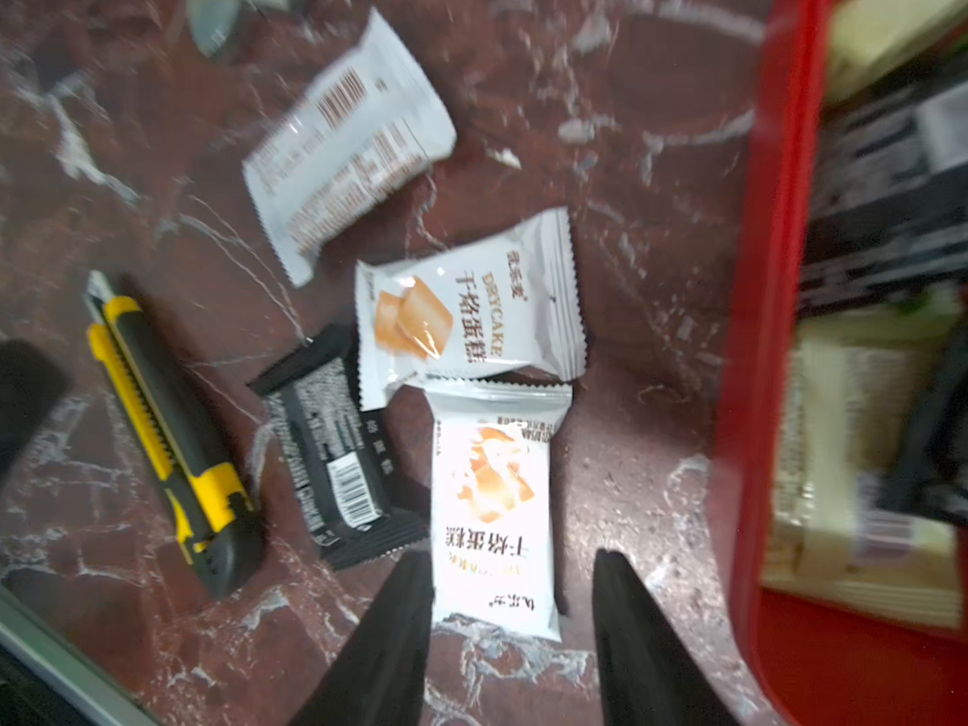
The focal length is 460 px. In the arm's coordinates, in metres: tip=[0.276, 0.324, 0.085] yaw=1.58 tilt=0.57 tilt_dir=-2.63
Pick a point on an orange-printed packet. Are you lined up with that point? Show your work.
Orange-printed packet: pixel (495, 423)
Where the gripper would land: (573, 469)
Error right in the picture ≈ -0.024 m
Error up in the picture ≈ 0.016 m
Picture right, in the arm's axes = (cos(yaw), sin(yaw)) = (cos(1.58), sin(1.58)) = (-0.009, 1.000)
Picture up, in the arm's axes = (-sin(yaw), cos(yaw)) = (-1.000, -0.009)
Move = error right × picture right + error up × picture up = -0.024 × (-0.009, 1.000) + 0.016 × (-1.000, -0.009) = (-0.016, -0.024) m
Goal = tip + move = (0.276, 0.324) + (-0.016, -0.024) = (0.260, 0.300) m
Length of the move = √((-0.016)² + (-0.024)²) = 0.029 m
Lined up (within 0.02 m)? 0.029 ≥ 0.02, so no
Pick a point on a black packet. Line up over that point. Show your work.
Black packet: pixel (364, 504)
Where the gripper would land: (573, 469)
Error right in the picture ≈ -0.077 m
Error up in the picture ≈ -0.015 m
Picture right, in the arm's axes = (cos(yaw), sin(yaw)) = (cos(1.58), sin(1.58)) = (-0.009, 1.000)
Picture up, in the arm's axes = (-sin(yaw), cos(yaw)) = (-1.000, -0.009)
Move = error right × picture right + error up × picture up = -0.077 × (-0.009, 1.000) + (-0.015) × (-1.000, -0.009) = (0.016, -0.077) m
Goal = tip + move = (0.276, 0.324) + (0.016, -0.077) = (0.292, 0.247) m
Length of the move = √(0.016² + (-0.077)²) = 0.079 m
Lined up already (within 0.02 m)? 0.079 ≥ 0.02, so no
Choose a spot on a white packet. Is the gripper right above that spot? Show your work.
White packet: pixel (369, 129)
Where the gripper would land: (573, 469)
Error right in the picture ≈ -0.072 m
Error up in the picture ≈ 0.117 m
Picture right, in the arm's axes = (cos(yaw), sin(yaw)) = (cos(1.58), sin(1.58)) = (-0.009, 1.000)
Picture up, in the arm's axes = (-sin(yaw), cos(yaw)) = (-1.000, -0.009)
Move = error right × picture right + error up × picture up = -0.072 × (-0.009, 1.000) + 0.117 × (-1.000, -0.009) = (-0.116, -0.073) m
Goal = tip + move = (0.276, 0.324) + (-0.116, -0.073) = (0.160, 0.251) m
Length of the move = √((-0.116)² + (-0.073)²) = 0.137 m
Lined up (within 0.02 m)? 0.137 ≥ 0.02, so no
